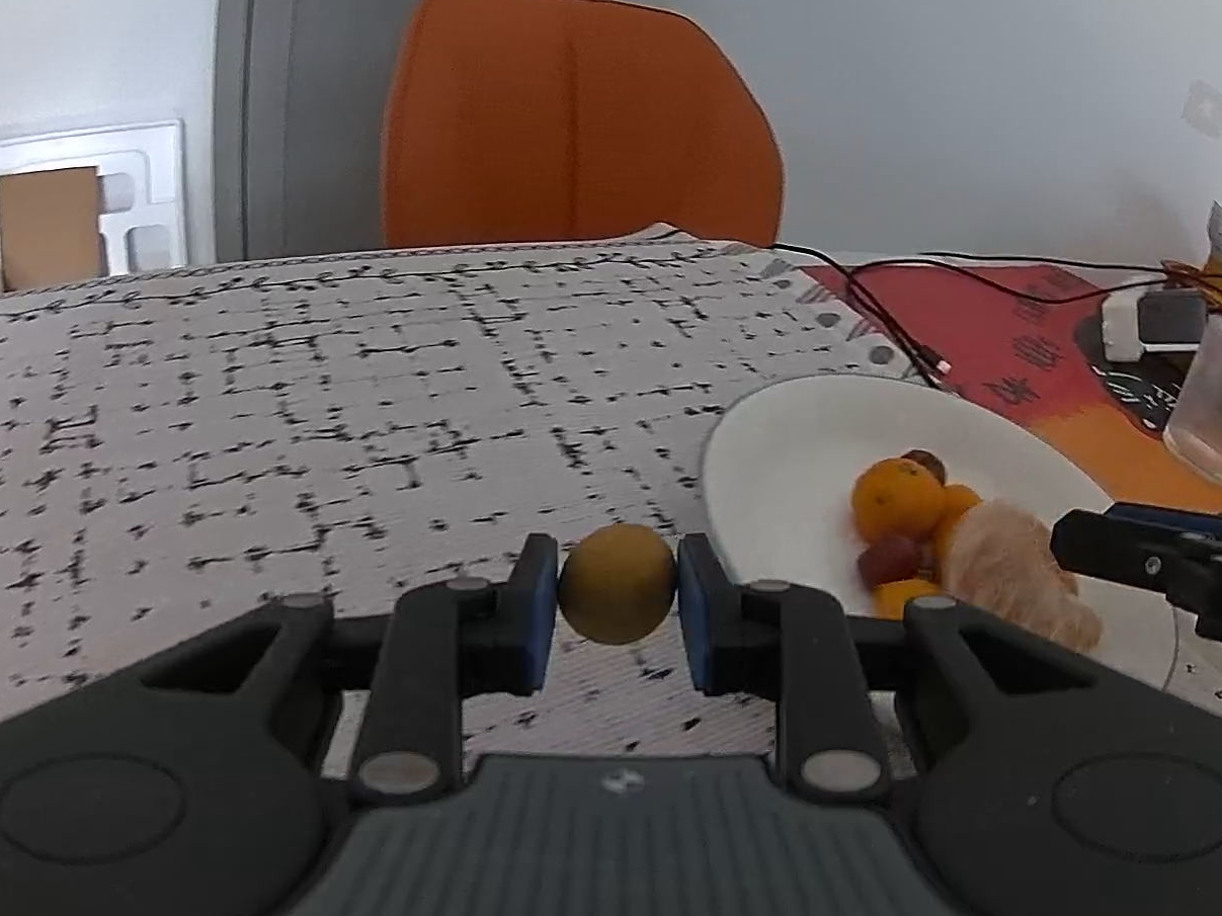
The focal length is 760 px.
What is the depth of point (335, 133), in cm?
149.9
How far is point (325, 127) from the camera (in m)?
1.480
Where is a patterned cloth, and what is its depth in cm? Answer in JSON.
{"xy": [63, 481], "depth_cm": 23.4}
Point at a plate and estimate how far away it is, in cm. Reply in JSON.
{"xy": [783, 458], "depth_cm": 30.6}
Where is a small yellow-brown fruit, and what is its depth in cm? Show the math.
Position in the image: (615, 594)
Edges: (617, 524), (617, 644)
Apparent span = 644 − 524 = 120 px
Real span ≈ 2.2 cm
Depth = focal length × real span / apparent span = 760 × 2.2 / 120 = 13.9 cm
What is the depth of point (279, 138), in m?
1.438
